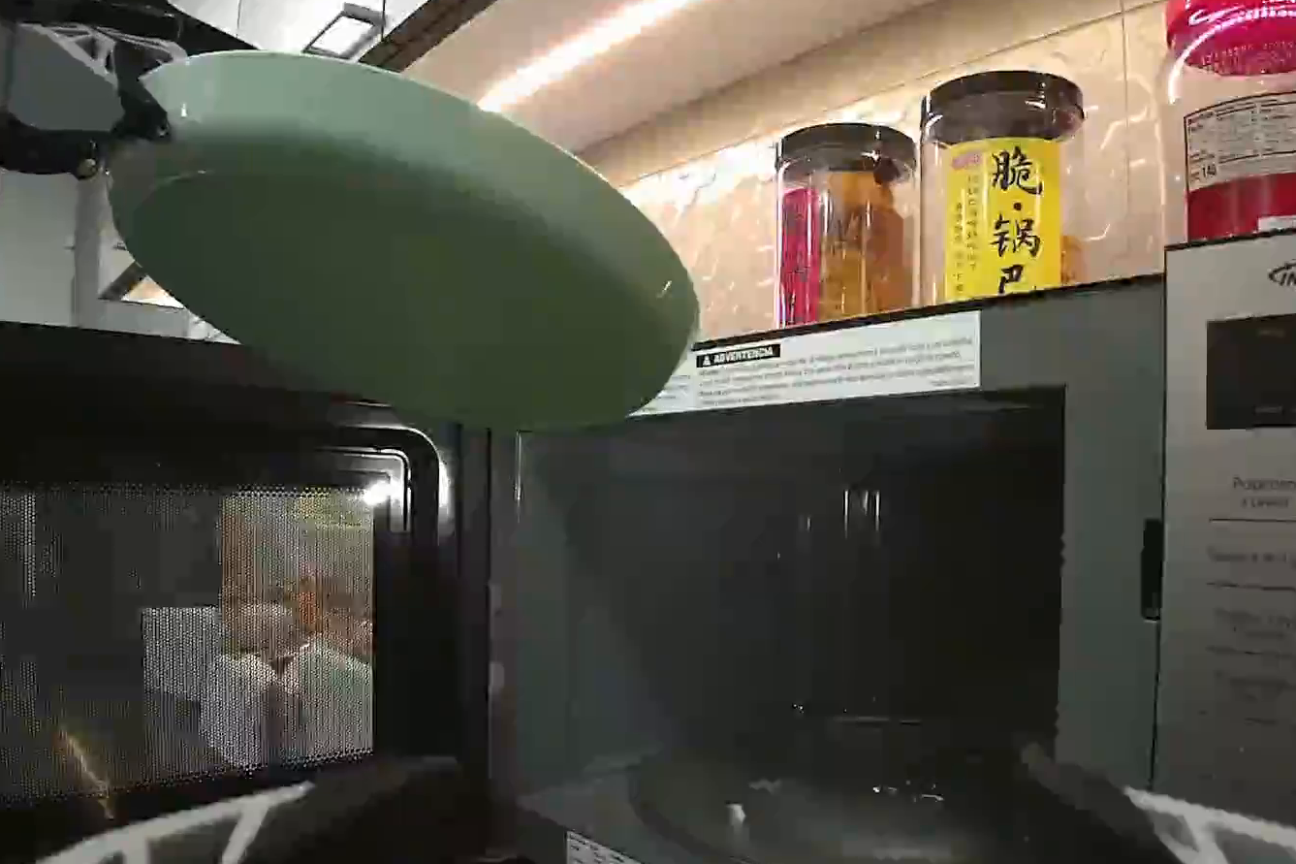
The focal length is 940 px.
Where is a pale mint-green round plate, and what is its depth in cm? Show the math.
Position in the image: (367, 228)
Edge pixels: (138, 142), (680, 355)
Apparent size = √((680 - 138)² + (355 - 142)²) = 582 px
Real size ≈ 14.9 cm
Distance = focal length × real size / apparent size = 940 × 14.9 / 582 = 24.1 cm
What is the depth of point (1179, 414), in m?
0.25
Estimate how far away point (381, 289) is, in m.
0.26
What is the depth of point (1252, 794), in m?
0.24
